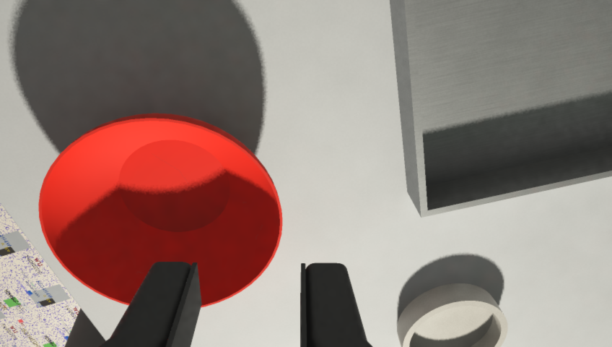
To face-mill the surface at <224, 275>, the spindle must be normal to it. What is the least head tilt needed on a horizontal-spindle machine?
28 degrees.
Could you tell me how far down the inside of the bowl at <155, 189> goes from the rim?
1.1 inches.
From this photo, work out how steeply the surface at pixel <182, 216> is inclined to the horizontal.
0 degrees.
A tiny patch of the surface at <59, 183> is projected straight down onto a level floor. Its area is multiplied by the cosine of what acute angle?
63 degrees.
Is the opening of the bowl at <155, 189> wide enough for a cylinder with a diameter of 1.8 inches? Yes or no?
Yes.
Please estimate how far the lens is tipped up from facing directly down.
31 degrees.
